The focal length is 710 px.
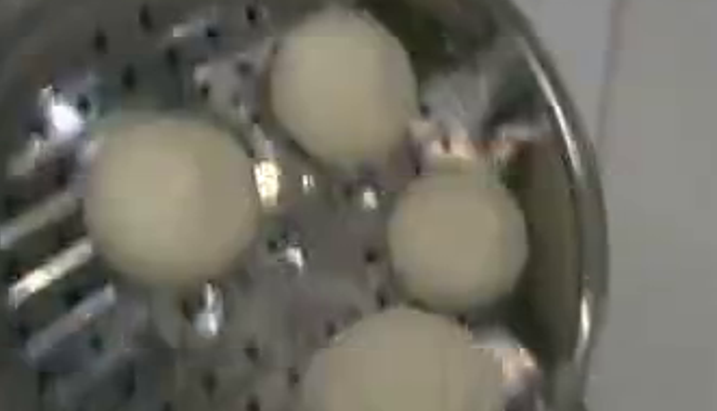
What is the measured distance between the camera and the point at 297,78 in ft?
1.14

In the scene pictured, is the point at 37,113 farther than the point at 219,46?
No

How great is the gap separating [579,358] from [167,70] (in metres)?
0.24

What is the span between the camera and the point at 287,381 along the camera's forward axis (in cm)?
33.4

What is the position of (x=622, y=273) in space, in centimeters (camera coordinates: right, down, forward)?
(21.0, 5.4, 55.5)

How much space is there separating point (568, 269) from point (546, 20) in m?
0.37

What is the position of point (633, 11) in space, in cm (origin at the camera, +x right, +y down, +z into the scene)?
(25.3, -17.7, 66.1)

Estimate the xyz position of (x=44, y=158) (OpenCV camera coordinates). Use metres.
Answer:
(-0.140, -0.020, 0.320)

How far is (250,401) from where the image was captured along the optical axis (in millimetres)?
328

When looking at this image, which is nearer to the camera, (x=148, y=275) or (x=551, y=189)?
(x=148, y=275)

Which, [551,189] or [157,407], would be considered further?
[551,189]

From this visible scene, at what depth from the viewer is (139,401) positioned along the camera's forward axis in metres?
0.31

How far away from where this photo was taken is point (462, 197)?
34.9 cm

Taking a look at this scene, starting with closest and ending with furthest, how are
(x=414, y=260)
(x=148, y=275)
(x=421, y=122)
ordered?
(x=148, y=275) → (x=414, y=260) → (x=421, y=122)

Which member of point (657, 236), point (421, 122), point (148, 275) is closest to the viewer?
point (148, 275)

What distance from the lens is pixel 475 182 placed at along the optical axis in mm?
356

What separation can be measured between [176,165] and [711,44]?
43.9 cm

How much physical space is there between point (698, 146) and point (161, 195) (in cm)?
40.8

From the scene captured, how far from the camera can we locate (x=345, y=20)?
352mm

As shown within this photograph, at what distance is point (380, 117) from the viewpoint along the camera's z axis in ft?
1.14

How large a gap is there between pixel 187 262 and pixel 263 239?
5.9 centimetres

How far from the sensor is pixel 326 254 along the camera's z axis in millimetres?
357
